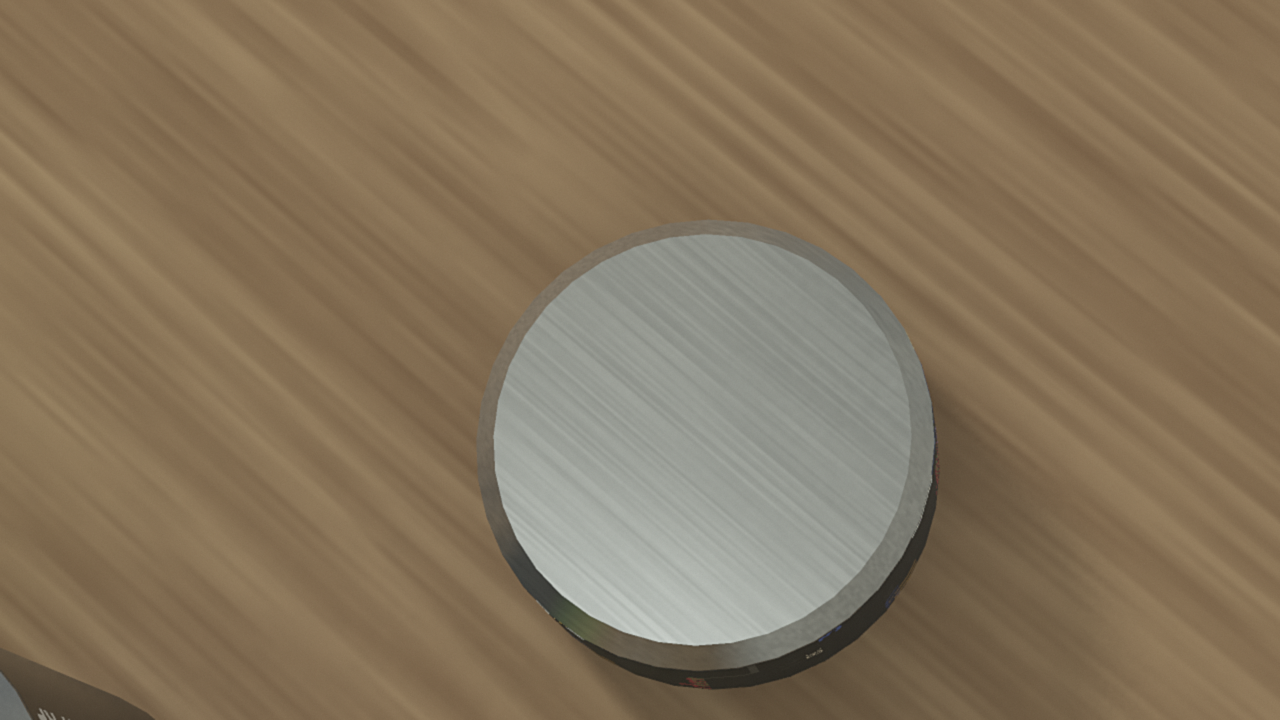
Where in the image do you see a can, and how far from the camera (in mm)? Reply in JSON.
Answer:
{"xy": [709, 454], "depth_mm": 535}

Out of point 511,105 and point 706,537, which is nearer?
point 706,537

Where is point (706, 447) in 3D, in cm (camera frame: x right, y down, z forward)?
(1.2, 1.6, 53.6)

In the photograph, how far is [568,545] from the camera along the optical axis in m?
0.535

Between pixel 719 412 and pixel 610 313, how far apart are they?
0.092ft

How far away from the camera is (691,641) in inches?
20.77

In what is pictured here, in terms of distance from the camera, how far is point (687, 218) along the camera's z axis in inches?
22.96

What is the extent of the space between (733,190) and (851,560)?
0.301 feet

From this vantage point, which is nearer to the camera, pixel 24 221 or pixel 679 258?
pixel 679 258

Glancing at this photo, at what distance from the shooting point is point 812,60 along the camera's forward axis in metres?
0.588

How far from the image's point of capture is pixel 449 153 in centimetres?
59.3

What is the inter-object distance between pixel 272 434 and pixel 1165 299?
0.583ft

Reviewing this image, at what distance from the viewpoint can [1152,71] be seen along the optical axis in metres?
0.578

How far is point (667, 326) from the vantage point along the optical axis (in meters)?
0.542

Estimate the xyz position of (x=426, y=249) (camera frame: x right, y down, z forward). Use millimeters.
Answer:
(-43, -22, 589)

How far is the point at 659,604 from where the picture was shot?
53.0cm

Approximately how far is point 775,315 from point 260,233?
117mm

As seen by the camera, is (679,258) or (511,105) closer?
(679,258)
